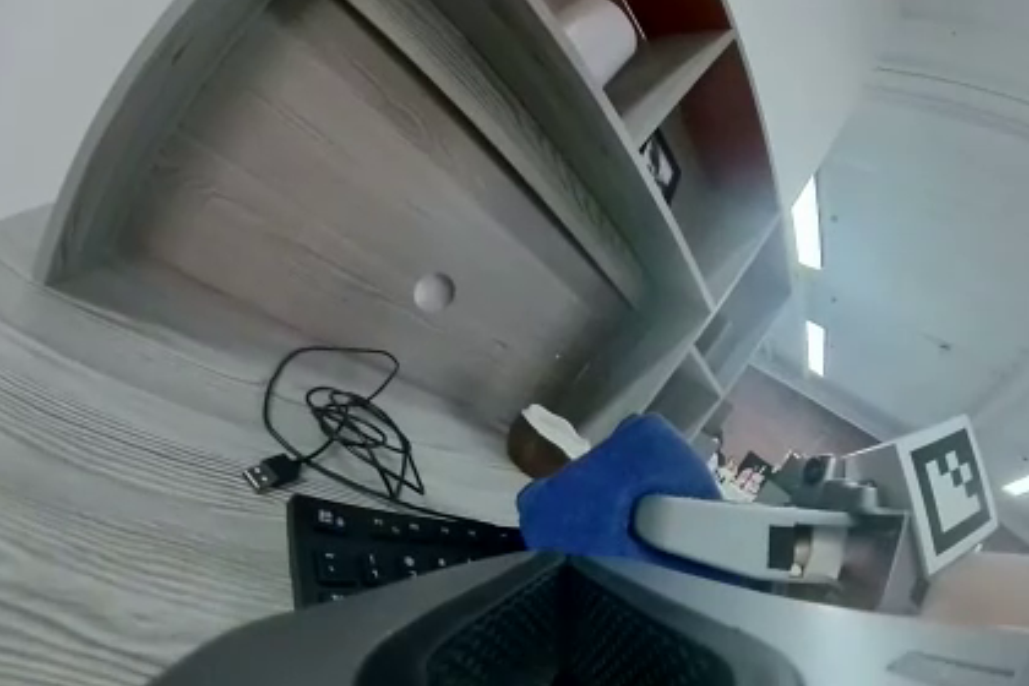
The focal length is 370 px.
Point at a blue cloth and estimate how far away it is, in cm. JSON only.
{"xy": [581, 508], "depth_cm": 18.2}
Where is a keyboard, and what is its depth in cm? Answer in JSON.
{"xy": [349, 547], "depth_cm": 13.6}
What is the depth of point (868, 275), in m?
2.527
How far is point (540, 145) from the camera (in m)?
0.375
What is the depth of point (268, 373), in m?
0.241
